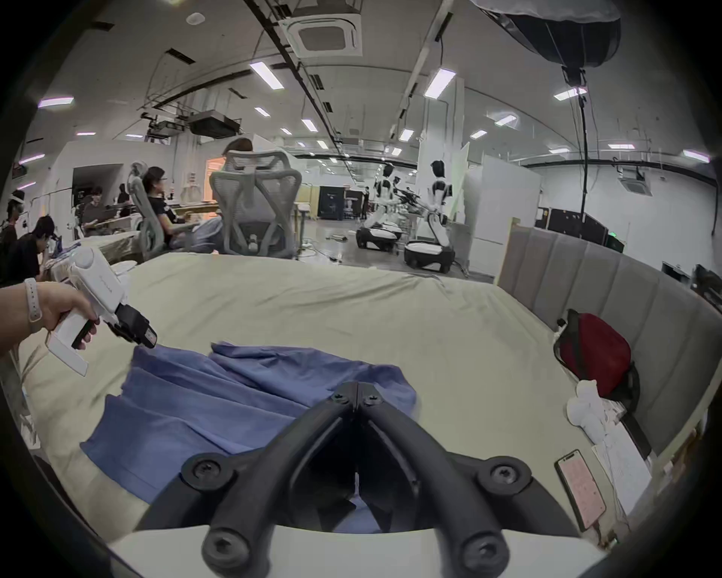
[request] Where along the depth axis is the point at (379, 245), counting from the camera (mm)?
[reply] 3582 mm
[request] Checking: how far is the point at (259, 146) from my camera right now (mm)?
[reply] 5362 mm
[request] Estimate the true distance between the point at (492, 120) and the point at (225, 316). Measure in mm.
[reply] 8169 mm
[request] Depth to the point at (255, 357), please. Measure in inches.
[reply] 14.6 in
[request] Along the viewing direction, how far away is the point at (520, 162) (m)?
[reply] 5.638 m
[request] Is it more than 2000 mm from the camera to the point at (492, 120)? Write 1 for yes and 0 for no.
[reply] 1
